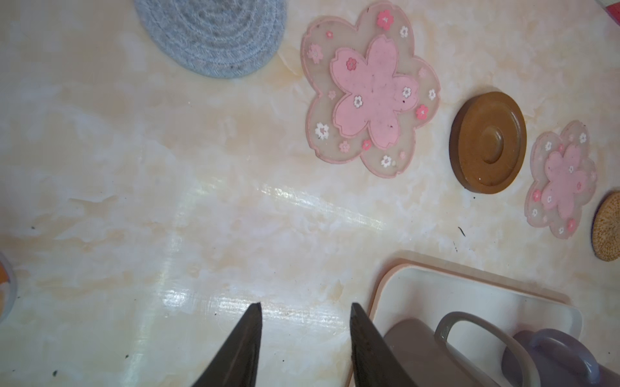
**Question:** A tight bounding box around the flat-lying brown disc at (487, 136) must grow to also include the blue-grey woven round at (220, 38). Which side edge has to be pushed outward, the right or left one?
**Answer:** Left

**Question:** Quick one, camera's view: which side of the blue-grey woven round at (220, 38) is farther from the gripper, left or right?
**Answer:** Left

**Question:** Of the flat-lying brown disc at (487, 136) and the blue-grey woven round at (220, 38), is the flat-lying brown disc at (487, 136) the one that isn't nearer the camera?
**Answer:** Yes

